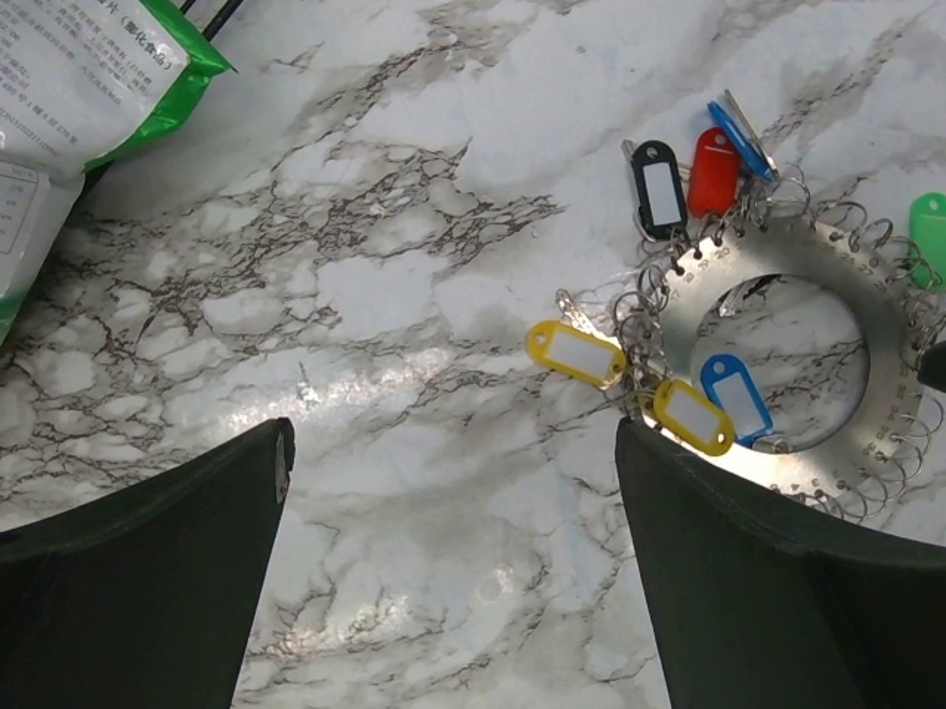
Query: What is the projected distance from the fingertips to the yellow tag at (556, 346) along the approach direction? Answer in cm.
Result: Looks like 10 cm.
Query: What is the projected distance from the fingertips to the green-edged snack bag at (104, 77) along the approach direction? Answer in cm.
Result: Looks like 14 cm.
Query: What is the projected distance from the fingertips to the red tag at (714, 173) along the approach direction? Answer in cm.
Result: Looks like 17 cm.
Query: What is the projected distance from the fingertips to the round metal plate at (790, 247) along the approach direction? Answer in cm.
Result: Looks like 13 cm.
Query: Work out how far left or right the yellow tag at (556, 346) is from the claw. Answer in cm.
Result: Close to 4 cm right.
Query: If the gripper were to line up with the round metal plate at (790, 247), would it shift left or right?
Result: That's right.
